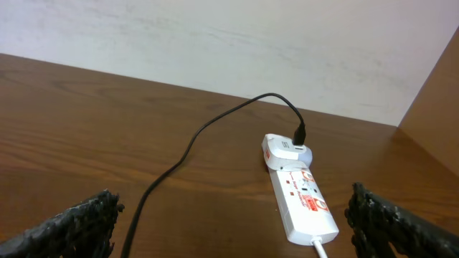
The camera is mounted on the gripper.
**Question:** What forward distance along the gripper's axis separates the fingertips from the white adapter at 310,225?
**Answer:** Roughly 12.7 cm.

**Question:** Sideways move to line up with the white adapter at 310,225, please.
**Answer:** Maybe 9.6 cm right.

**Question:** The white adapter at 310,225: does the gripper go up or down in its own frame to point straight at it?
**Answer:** Go down.

